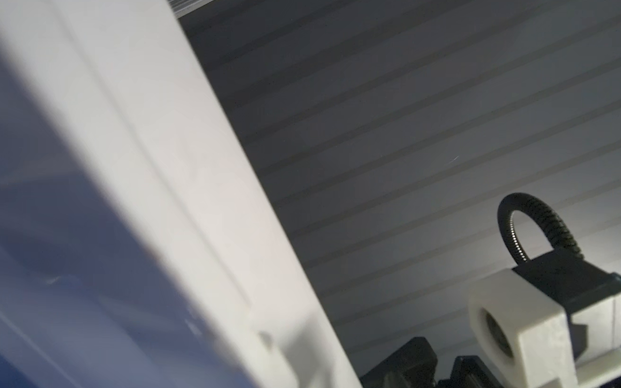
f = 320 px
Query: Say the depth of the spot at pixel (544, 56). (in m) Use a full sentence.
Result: Measured from the camera, the spot at pixel (544, 56) is 0.477m away.
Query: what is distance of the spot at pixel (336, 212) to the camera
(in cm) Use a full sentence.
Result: The z-distance from the camera to the spot at pixel (336, 212) is 54.8cm.
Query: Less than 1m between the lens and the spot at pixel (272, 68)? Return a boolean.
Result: True
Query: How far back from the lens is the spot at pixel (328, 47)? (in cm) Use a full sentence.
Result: From the viewpoint of this photo, the spot at pixel (328, 47) is 52.4cm away.
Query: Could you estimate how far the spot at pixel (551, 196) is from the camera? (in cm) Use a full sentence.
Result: Relative to the camera, the spot at pixel (551, 196) sits at a depth of 49.3cm.
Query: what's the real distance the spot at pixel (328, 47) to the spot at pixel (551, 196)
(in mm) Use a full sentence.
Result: The spot at pixel (328, 47) and the spot at pixel (551, 196) sit about 434mm from each other.
